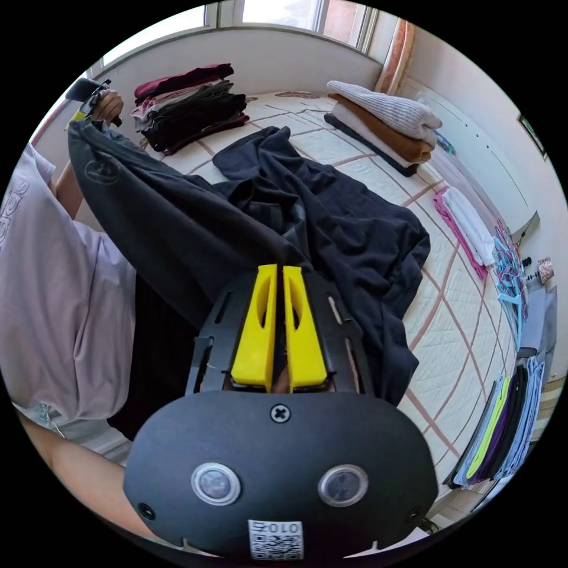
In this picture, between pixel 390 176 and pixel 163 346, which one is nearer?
pixel 163 346

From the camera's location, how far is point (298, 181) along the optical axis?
0.243 m

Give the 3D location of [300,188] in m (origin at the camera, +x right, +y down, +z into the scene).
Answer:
(0.026, -0.163, 0.240)

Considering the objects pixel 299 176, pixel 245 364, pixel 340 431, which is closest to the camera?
pixel 340 431

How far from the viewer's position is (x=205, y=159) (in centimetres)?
29.2

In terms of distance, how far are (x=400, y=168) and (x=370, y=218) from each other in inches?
12.15

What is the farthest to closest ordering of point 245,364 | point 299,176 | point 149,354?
point 299,176
point 149,354
point 245,364

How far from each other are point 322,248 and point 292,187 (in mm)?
121

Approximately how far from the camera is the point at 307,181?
0.275m

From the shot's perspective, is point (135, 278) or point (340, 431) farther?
point (135, 278)

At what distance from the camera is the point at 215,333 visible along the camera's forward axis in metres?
0.075

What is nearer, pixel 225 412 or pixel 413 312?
pixel 225 412

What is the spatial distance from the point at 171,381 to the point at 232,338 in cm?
23.4

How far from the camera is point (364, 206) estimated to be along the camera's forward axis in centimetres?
27.4

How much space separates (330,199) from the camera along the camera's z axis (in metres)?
0.268

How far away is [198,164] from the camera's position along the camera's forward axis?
289mm

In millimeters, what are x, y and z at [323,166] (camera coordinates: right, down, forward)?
(85, -267, 299)

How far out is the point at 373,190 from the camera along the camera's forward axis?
0.998ft

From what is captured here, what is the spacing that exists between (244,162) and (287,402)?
1.261 feet

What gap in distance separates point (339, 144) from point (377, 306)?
46.4 cm

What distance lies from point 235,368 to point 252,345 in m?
0.013

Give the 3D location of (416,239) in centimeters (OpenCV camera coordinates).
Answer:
(24.5, -9.2, 24.0)

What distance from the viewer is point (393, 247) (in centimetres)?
23.5
